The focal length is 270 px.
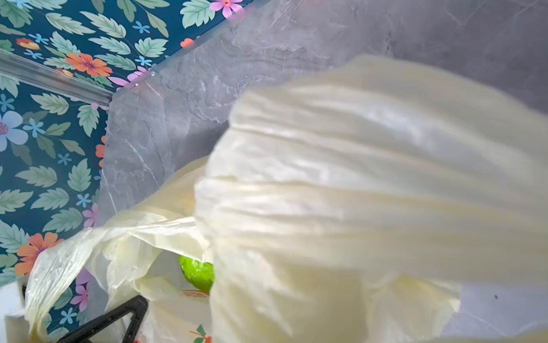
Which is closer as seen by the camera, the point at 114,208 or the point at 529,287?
the point at 529,287

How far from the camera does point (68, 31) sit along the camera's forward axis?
0.486m

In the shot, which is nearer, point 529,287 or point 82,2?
point 529,287

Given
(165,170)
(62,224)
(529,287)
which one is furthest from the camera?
(62,224)

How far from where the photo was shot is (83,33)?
490 mm

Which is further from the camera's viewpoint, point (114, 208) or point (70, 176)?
point (70, 176)

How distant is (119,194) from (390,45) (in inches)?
22.06

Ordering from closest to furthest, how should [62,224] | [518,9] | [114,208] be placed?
[518,9] < [114,208] < [62,224]

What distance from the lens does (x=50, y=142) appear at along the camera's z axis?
0.622m

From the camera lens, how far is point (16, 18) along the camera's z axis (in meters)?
0.457

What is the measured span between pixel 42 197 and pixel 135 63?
0.358 meters

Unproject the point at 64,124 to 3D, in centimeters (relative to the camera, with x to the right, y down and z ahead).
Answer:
(-51.7, -10.8, 64.7)

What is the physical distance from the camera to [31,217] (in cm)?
58.2

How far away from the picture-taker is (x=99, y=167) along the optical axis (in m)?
0.701

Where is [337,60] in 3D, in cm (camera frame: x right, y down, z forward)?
(7.2, -11.6, 29.7)

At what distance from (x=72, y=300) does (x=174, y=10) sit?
2.133 feet

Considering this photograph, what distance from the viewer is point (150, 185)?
49.3 centimetres

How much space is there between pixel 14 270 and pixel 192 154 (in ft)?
1.600

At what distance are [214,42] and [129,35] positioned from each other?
19.1 cm

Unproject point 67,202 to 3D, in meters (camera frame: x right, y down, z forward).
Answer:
(-0.502, 0.070, 0.638)

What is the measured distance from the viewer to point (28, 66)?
575mm

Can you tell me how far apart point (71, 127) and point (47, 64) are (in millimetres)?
142

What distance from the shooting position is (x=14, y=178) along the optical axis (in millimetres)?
566
